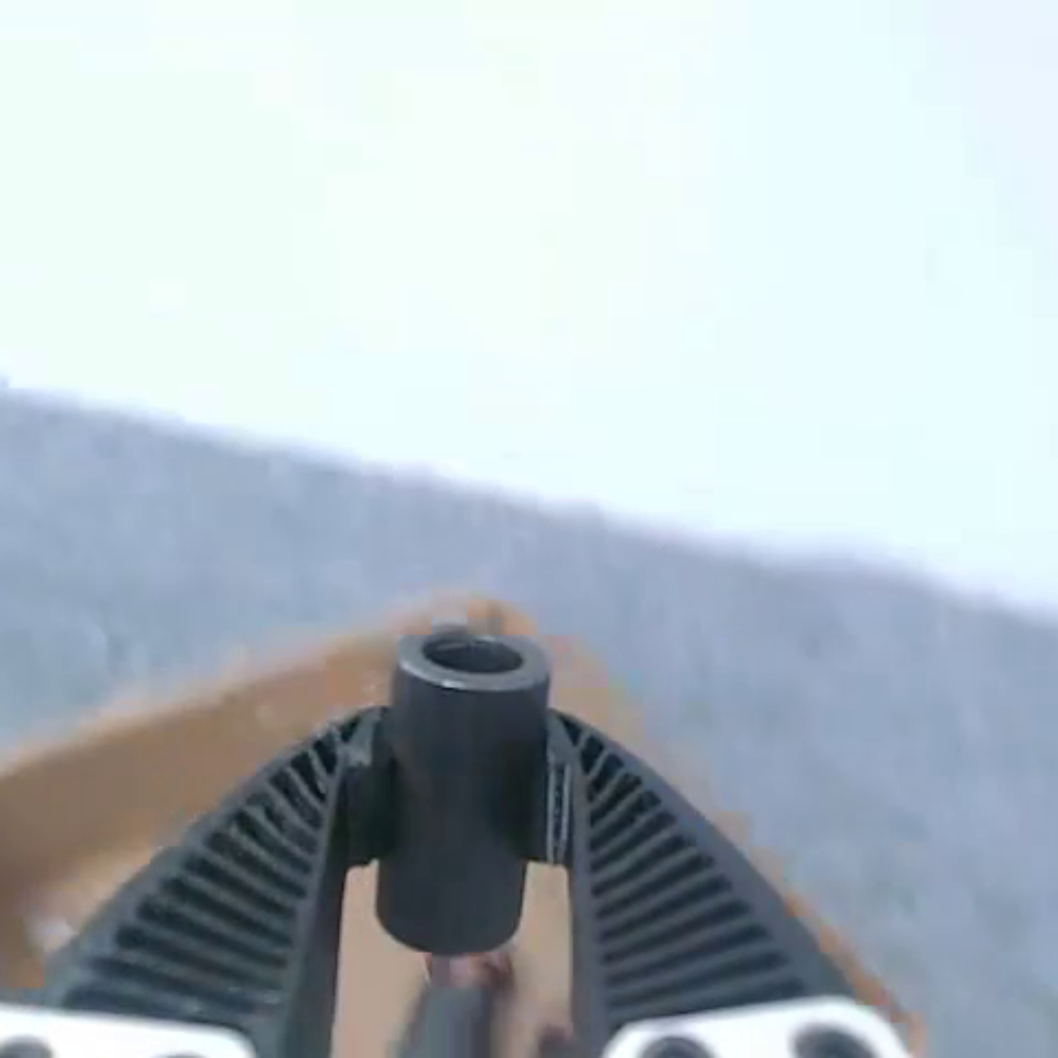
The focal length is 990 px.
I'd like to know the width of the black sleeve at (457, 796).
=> 0.7 inches
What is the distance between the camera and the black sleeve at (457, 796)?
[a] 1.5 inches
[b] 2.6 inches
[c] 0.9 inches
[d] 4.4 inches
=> [d]
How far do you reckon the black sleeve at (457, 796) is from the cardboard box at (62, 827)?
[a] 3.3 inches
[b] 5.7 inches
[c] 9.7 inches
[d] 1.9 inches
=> [b]
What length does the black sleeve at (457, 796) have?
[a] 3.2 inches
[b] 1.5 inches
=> [b]
